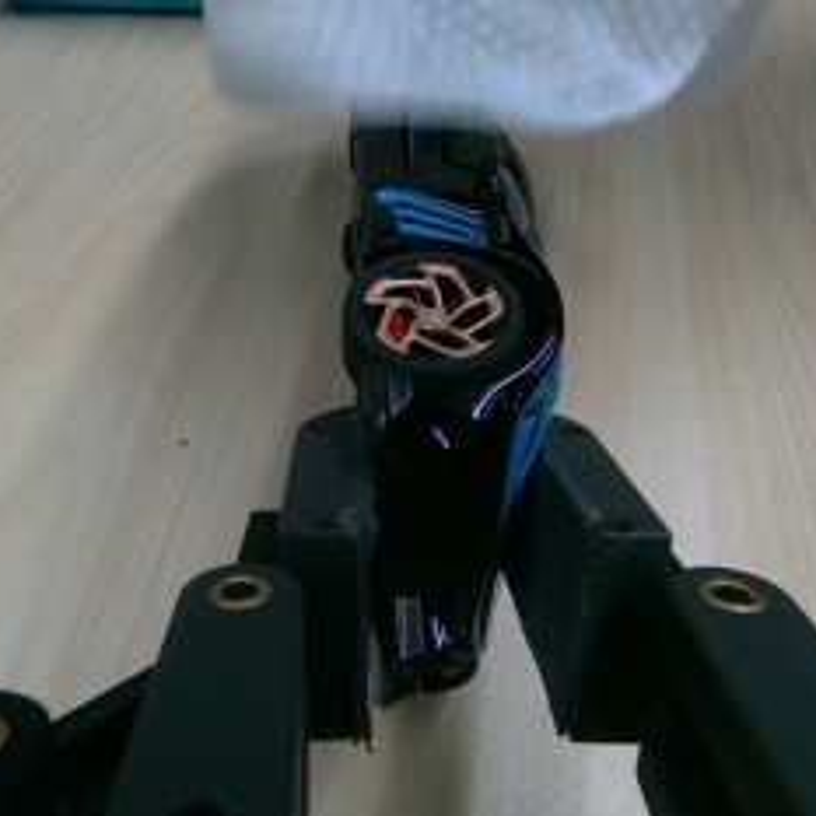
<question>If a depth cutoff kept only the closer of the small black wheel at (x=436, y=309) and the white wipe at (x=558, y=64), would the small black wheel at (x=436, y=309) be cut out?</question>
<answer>No.</answer>
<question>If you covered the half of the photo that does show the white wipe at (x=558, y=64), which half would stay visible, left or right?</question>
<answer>Left.</answer>
